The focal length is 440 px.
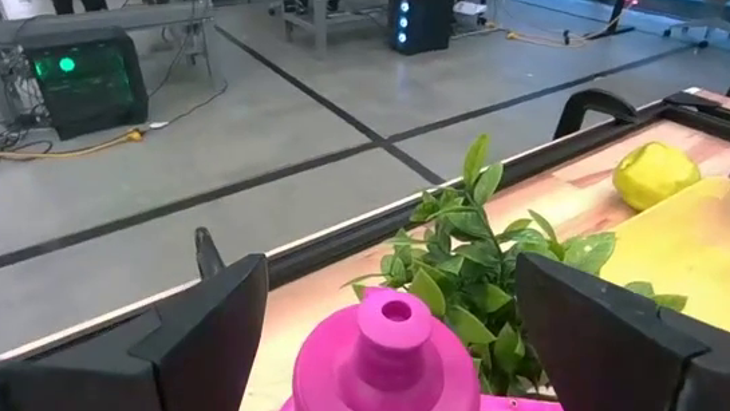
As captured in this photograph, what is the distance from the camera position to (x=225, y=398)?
8.1 centimetres

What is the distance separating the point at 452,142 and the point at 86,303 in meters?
1.841

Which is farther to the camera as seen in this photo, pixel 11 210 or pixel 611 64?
pixel 611 64

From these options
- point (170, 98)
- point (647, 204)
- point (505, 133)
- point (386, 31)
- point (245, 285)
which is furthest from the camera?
point (386, 31)

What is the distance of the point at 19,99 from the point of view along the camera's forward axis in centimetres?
231.3

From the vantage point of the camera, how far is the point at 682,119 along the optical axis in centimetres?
65.8

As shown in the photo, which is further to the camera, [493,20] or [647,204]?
[493,20]

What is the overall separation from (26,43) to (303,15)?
2.195m

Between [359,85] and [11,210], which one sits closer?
[11,210]

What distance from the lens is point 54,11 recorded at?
2694 mm

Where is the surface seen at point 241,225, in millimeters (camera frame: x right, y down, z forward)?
(-502, 81, 1757)

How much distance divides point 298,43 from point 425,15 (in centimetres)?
114.3

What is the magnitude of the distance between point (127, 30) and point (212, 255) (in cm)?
269.3

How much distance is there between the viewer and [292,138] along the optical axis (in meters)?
2.388

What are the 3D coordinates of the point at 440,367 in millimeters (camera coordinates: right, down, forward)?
(18, 39, 106)

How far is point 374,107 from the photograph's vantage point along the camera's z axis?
2755 millimetres

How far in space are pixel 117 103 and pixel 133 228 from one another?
1.026 meters

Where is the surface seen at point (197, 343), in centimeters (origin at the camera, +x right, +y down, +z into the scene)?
(-2.7, 2.2, 6.8)

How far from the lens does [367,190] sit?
1.998m

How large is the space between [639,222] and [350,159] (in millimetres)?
1896

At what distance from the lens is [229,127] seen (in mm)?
2469

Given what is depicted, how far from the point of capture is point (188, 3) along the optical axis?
2.584 metres

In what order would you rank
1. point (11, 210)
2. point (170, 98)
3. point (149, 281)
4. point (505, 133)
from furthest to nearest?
point (170, 98)
point (505, 133)
point (11, 210)
point (149, 281)
